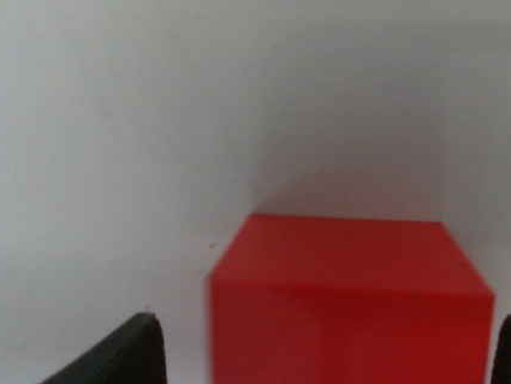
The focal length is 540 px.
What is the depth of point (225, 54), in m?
0.131
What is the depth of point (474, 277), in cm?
11.4
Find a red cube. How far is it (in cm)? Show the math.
Position in the image: (350, 319)
Endpoints: (209, 323), (491, 323)
Size in pixels = 491 - 209 = 282 px
Physical size ≈ 5.5 cm
Distance = focal length * physical size / size in pixels = 540 * 5.5 / 282 = 10.5 cm
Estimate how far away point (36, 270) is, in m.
0.150
